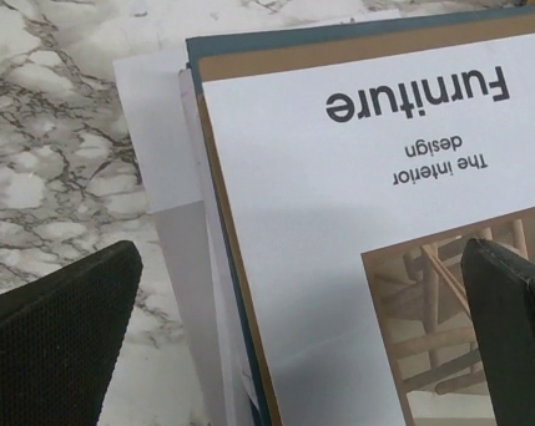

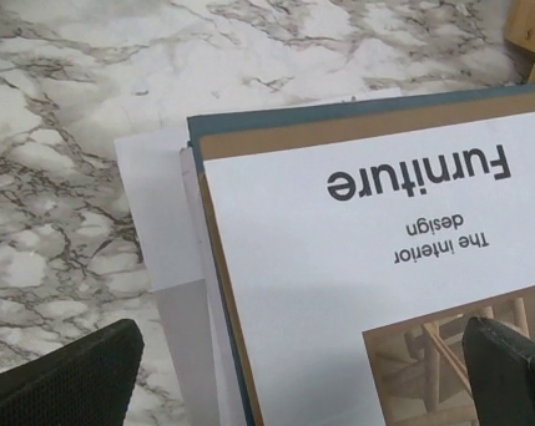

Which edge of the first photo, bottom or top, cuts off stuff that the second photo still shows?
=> Top
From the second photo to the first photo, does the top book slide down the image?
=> No
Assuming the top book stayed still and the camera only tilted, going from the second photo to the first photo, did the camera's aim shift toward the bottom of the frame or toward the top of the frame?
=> Toward the bottom of the frame
